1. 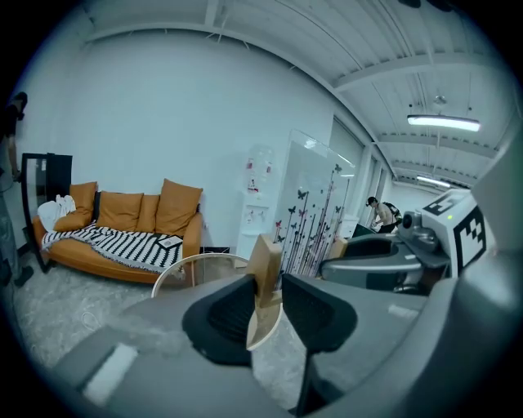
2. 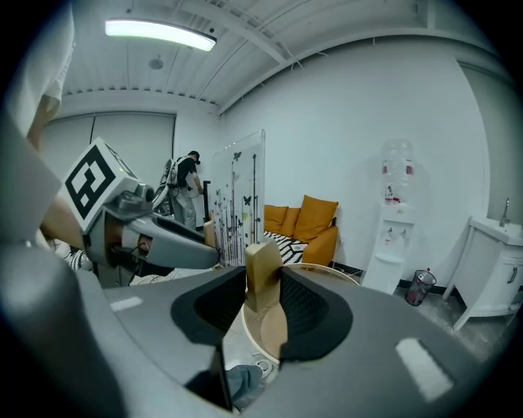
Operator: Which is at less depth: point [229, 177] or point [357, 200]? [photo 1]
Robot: Point [229, 177]
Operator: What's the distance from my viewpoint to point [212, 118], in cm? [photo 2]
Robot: 225.0 cm
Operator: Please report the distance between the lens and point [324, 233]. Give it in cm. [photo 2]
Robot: 99.6 cm
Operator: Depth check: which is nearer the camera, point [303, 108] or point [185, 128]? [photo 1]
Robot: Point [185, 128]
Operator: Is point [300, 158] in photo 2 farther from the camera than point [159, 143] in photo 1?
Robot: Yes
